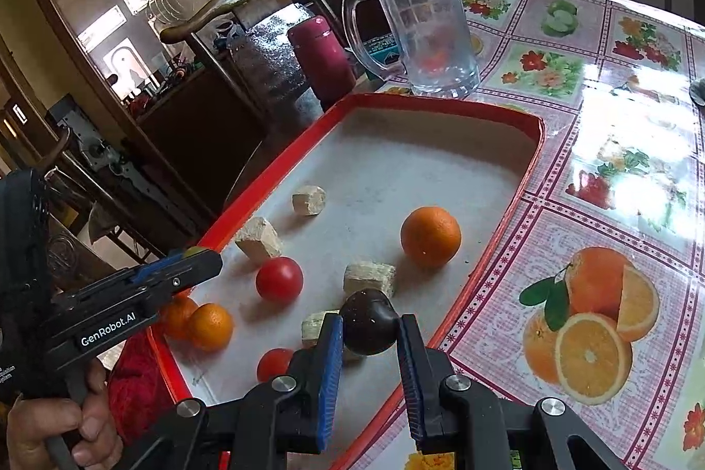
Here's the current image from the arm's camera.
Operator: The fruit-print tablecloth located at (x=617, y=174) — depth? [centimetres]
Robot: Roughly 17.5cm.
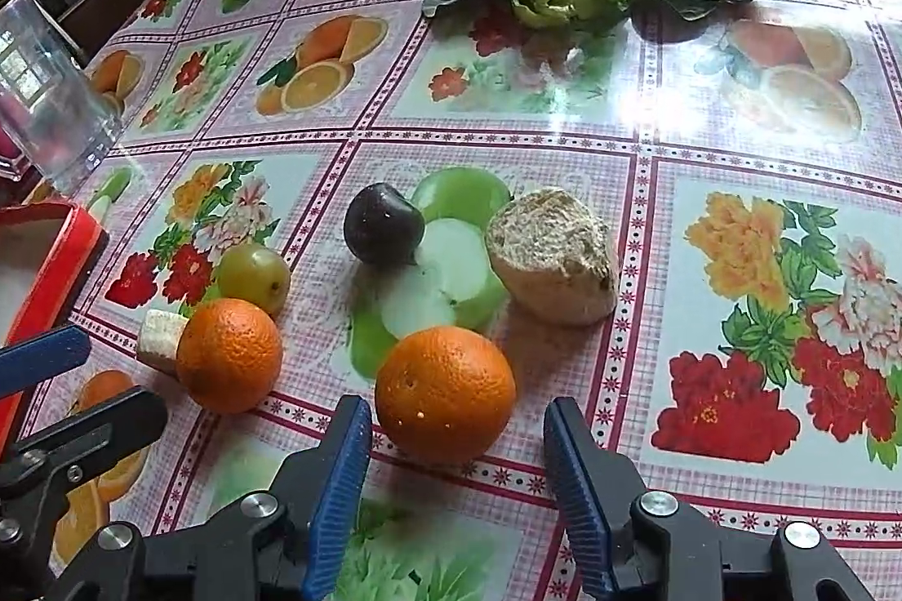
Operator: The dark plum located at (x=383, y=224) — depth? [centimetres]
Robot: Roughly 15.8cm.
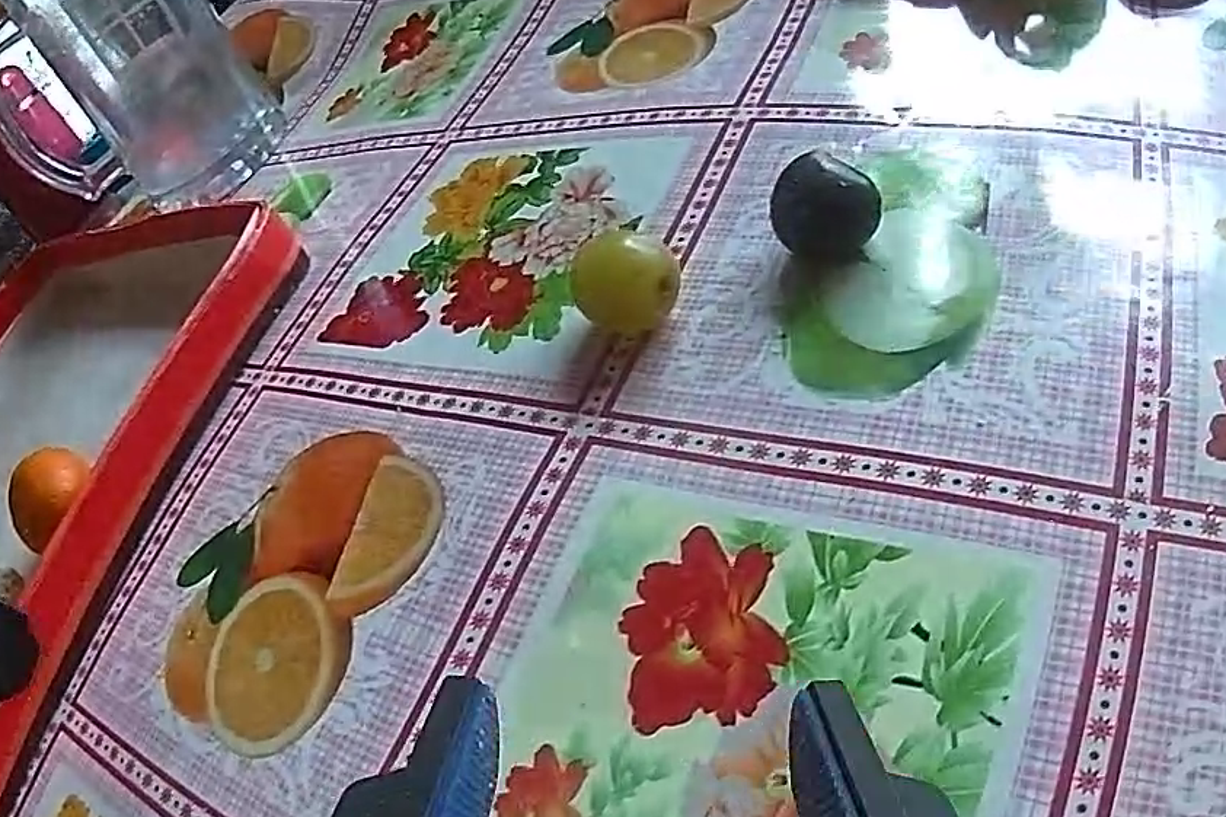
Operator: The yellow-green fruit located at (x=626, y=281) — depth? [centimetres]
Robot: Roughly 20.8cm.
